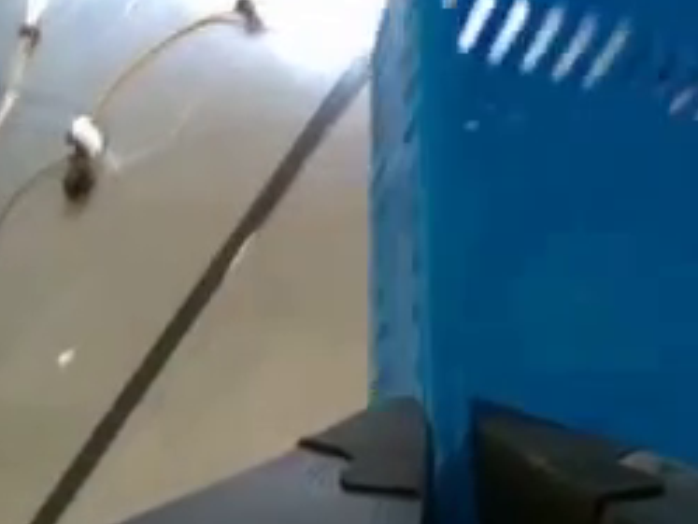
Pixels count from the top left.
Looking at this photo, what's the depth of the surface at (309, 259)? Round it.

About 6 feet.

Distance of the surface at (51, 144) from the lens? Round it.

About 9 feet.

Relative to the camera, is the surface at (337, 7) nearer than the surface at (105, 360)?

No.

Say the depth of the surface at (284, 152). Round it.

About 7 feet.

